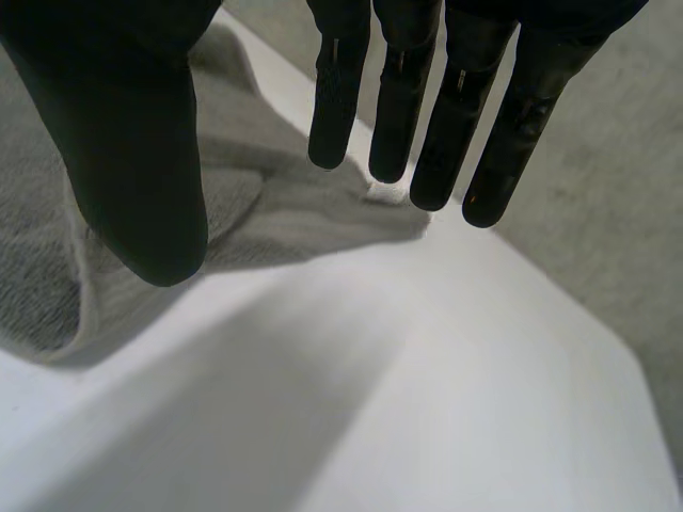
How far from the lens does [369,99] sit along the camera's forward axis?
2.274 feet

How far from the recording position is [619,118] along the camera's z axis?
548 mm

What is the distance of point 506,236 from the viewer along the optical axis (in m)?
0.654

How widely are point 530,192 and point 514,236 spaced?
71 mm

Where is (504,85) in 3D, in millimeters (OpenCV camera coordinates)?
(237, -238, 595)

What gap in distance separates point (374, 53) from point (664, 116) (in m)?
0.408

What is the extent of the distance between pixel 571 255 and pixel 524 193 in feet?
0.380

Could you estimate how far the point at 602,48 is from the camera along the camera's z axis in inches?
21.01

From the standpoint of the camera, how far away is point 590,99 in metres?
0.556

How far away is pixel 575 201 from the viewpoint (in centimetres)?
60.1

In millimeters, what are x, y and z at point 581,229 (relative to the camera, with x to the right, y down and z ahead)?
(355, -33, 609)

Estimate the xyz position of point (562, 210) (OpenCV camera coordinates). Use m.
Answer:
(0.329, -0.061, 0.612)

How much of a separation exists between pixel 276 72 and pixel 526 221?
1.474 feet

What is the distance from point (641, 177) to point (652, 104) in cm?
9.3

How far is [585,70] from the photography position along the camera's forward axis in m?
0.548

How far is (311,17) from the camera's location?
69.6 cm

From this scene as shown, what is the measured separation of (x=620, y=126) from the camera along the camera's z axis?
550mm

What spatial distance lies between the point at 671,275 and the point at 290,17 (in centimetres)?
70.6
